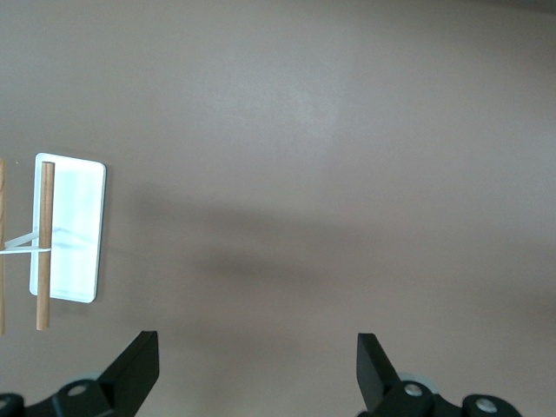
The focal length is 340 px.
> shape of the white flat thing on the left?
rectangle with rounded corners
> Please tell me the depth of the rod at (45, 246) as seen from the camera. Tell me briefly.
About 449 millimetres.
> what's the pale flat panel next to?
It's next to a wooden rod.
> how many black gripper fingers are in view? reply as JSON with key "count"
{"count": 2}
